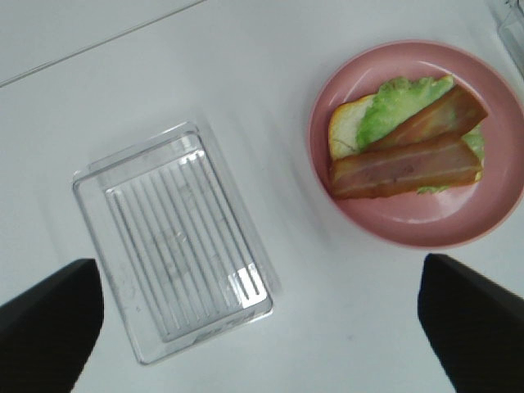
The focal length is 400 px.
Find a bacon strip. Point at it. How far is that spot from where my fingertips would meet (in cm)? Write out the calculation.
Where the fingertips would meet: at (260, 284), depth: about 12.1 cm
Bacon strip: at (439, 161), depth: about 37.7 cm
Ahead = object depth - fingertip depth = 37.7 - 12.1 = 25.6 cm
Right of the fingertips: about 16.6 cm
Down from the fingertips: about -4.7 cm
Total distance = sqrt(ahead^2 + right^2 + down^2) = sqrt(25.6^2 + 16.6^2 + (-4.7)^2) = 30.9 cm
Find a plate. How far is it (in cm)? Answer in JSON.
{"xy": [450, 217], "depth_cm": 39.3}
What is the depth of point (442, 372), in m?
0.38
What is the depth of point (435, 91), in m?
0.39
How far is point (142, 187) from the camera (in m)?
0.43
